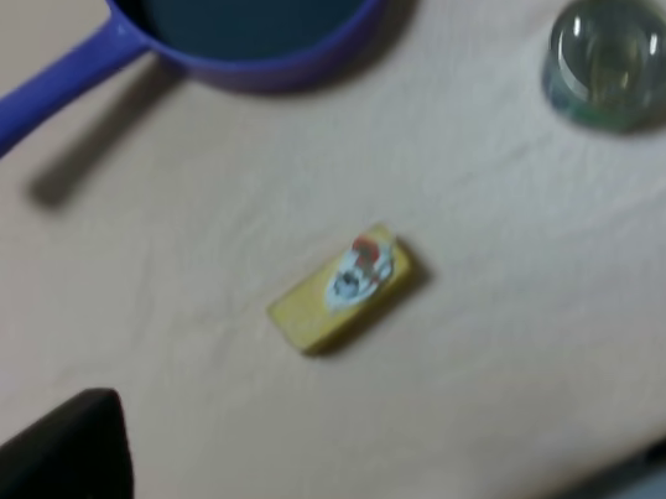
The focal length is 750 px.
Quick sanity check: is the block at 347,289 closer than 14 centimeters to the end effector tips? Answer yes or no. No
